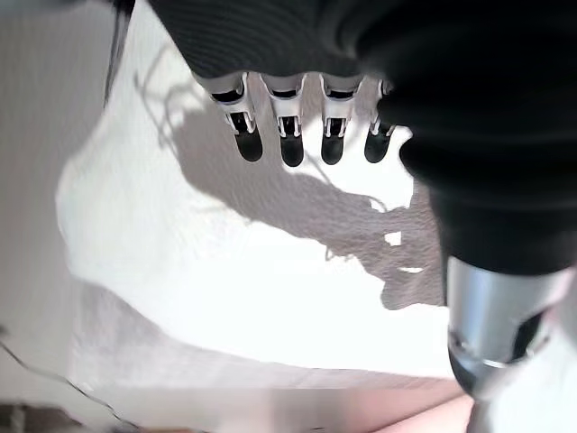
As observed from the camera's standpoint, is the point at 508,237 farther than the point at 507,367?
No

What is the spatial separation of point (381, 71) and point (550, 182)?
58mm

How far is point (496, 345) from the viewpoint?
134 millimetres

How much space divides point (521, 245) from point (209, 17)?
124 mm

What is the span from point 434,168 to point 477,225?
1.14 inches

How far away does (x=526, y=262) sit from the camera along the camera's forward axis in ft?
0.338

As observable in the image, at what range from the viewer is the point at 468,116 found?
0.074m

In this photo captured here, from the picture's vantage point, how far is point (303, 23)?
0.233 feet

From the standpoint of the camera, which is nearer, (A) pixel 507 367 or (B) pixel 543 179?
(B) pixel 543 179

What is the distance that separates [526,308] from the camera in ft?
0.382

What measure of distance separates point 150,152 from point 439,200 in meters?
0.372

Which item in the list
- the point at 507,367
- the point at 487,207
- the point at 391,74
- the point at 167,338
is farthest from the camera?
the point at 167,338

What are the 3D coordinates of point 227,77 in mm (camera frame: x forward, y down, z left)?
(110, -61, 26)

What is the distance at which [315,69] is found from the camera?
3.46 inches

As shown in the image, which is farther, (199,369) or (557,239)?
(199,369)

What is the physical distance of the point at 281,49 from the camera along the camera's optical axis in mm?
82

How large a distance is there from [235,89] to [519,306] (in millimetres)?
164

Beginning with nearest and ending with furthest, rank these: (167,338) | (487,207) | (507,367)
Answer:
1. (487,207)
2. (507,367)
3. (167,338)

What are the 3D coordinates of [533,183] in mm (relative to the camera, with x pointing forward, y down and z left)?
(81, -14, -68)

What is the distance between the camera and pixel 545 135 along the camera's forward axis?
69mm

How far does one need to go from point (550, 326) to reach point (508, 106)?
11.2 cm

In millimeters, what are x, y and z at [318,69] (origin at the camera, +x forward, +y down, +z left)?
(88, -51, -7)

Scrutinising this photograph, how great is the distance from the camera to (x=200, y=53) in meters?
0.092
